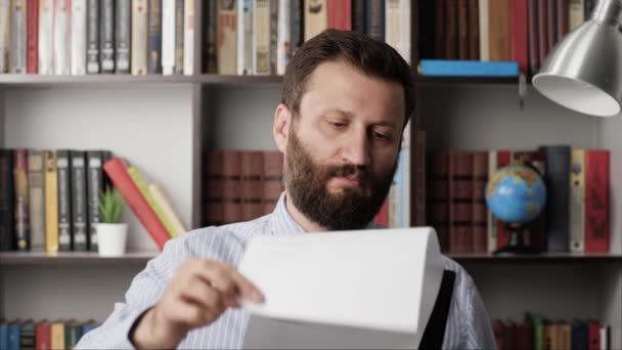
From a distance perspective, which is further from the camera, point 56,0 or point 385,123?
point 56,0

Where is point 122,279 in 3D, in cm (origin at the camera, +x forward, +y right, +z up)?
(256, -61, -34)

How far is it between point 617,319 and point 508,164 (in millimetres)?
574

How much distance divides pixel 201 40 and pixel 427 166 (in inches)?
30.3

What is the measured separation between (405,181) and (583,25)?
2.90ft

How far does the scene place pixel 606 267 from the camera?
2.54 m

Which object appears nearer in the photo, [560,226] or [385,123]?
[385,123]

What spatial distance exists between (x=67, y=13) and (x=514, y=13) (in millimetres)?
1328

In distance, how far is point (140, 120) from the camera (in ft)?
8.43

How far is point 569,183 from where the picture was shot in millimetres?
2420

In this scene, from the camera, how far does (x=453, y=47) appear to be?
2.36m

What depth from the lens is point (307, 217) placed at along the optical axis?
1200mm

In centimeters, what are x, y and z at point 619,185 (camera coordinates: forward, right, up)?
(238, 93, -3)

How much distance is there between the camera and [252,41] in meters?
2.34

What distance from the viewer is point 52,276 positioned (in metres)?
2.57

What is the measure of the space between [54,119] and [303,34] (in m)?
0.87

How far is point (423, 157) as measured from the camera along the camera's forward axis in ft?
7.74

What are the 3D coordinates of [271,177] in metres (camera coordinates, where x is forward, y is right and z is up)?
(2.40, -0.12, -0.01)

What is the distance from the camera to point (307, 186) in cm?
116

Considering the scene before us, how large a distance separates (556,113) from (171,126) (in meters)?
1.26

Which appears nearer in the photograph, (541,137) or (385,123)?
(385,123)
